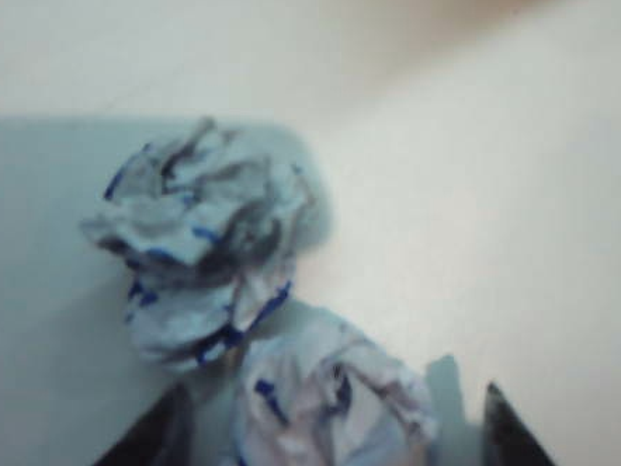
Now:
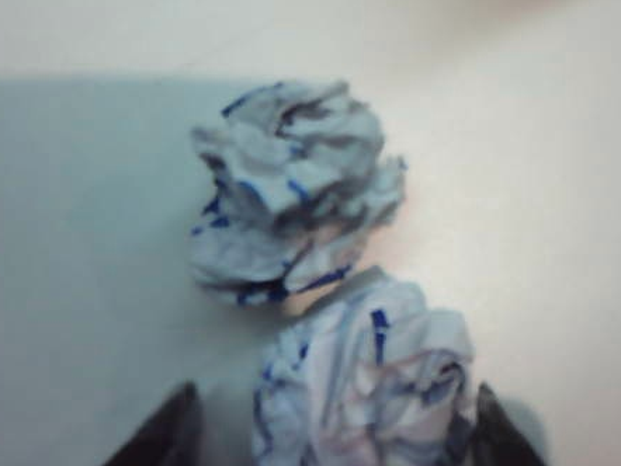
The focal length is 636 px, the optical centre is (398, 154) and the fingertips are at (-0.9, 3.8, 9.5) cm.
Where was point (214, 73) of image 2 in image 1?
[133, 113]
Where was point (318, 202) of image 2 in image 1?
[230, 237]
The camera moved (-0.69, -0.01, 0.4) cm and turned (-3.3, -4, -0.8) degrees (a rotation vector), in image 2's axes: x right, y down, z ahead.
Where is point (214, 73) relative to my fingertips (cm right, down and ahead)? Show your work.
Same point in image 1: (133, 113)
Lens distortion: small
Corrected for the turn = (133, 113) rotated by (3.3, 4, 0.8) degrees = (183, 74)
Shift in x = 183 - 214 = -31 px
Pixels from centre = 183 - 398 = -215 px
Depth = (focal length * move right - pixels from centre * move ahead) / shift = (636 * (-0.69) - (-215) * 0.4) / (-31) = (-438.84 - (-86)) / (-31) = -352.84 / (-31) = 11.4 cm
Right of the camera = (x - centre x) * depth / focal length = (214 - 398) * 11.4 / 636 = -3.3 cm
Down from the camera = (y - centre y) * depth / focal length = (73 - 154) * 11.4 / 636 = -1.5 cm
Offset = (right, down, depth) - fingertips = (-3.3, -1.5, 11.4) - (-0.9, 3.8, 9.5) = (-2.4, -5.3, 1.9) cm
Between the fingers? no
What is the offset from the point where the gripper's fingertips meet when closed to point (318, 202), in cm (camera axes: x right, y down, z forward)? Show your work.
Same point in image 1: (230, 237)
Lens distortion: small
Corrected for the turn = (230, 237) rotated by (3.3, 4, 0.8) degrees = (277, 197)
Shift in x = 277 - 318 = -41 px
Pixels from centre = 277 - 398 = -121 px
Depth = (focal length * move right - pixels from centre * move ahead) / shift = (636 * (-0.69) - (-121) * 0.4) / (-41) = (-438.84 - (-48.4)) / (-41) = -390.44 / (-41) = 9.5 cm
Right of the camera = (x - centre x) * depth / focal length = (318 - 398) * 9.5 / 636 = -1.2 cm
Down from the camera = (y - centre y) * depth / focal length = (202 - 154) * 9.5 / 636 = 0.7 cm
Offset = (right, down, depth) - fingertips = (-1.2, 0.7, 9.5) - (-0.9, 3.8, 9.5) = (-0.3, -3.1, 0.0) cm
Between the fingers? no
